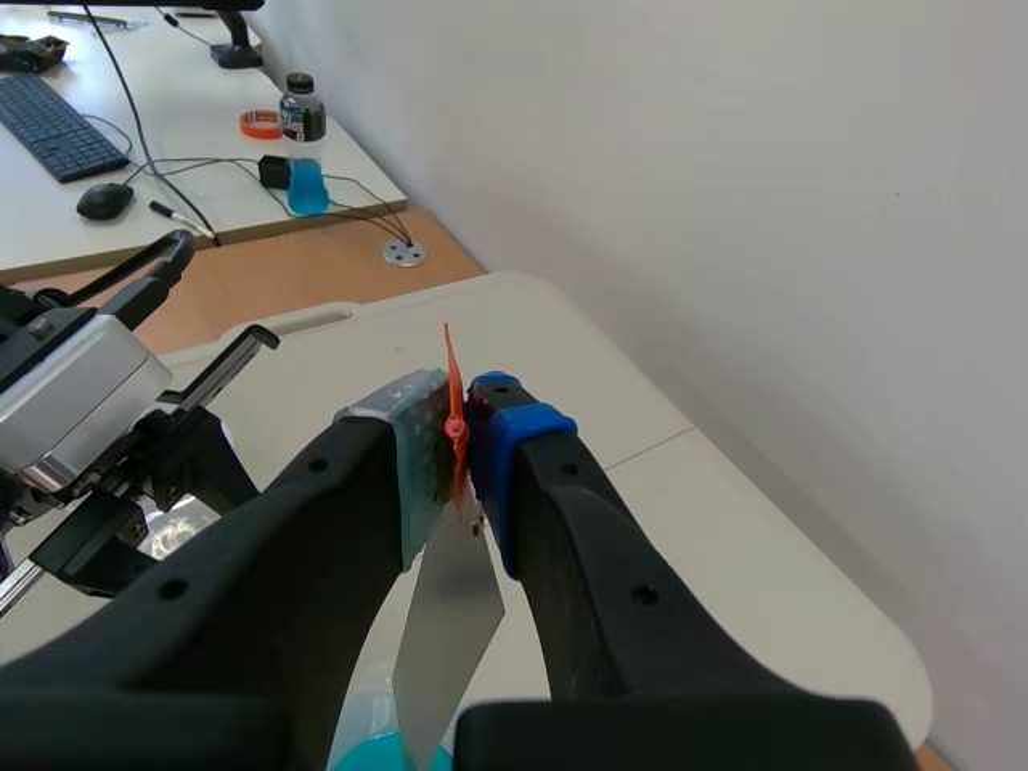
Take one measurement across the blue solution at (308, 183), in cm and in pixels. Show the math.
Real size ≈ 8.9 cm
Endpoints: (308, 159), (308, 214)
Size in pixels = 214 − 159 = 55 px
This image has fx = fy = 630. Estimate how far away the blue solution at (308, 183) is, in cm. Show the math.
Distance = focal length × real size / size in pixels = 630 × 8.9 / 55 = 101.9 cm
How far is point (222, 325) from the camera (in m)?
0.864
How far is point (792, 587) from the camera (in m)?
0.475
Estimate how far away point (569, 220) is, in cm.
85.0
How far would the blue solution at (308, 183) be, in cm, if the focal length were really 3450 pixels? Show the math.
Distance = focal length × real size / size in pixels = 3450 × 8.9 / 55 = 558.3 cm
